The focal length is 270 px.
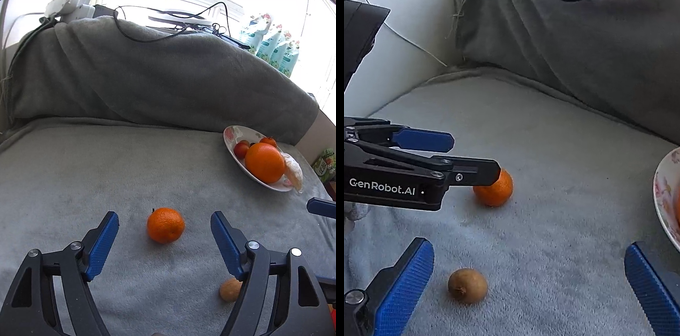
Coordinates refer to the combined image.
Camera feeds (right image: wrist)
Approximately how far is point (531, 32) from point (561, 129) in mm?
156

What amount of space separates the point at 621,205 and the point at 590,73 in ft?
0.612

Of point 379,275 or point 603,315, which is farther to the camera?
point 603,315

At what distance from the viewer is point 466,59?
47.8cm

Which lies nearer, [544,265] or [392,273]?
[392,273]

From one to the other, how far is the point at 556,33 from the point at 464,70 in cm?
21.4

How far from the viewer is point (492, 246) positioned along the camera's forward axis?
0.214 m

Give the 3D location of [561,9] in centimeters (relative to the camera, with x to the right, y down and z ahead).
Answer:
(6.0, -19.8, 28.9)

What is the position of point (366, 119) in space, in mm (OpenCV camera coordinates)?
(-133, -44, 217)

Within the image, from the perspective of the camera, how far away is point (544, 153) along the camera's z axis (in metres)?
0.301

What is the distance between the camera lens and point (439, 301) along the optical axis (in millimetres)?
177

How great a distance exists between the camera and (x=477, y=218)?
239 millimetres

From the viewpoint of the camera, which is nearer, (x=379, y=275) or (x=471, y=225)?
(x=379, y=275)

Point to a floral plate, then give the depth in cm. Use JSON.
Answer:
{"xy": [664, 174], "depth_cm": 22.3}

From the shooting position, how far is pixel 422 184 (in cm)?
12.8

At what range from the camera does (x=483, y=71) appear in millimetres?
470

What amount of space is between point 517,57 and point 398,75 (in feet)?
0.725

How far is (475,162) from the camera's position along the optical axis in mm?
175
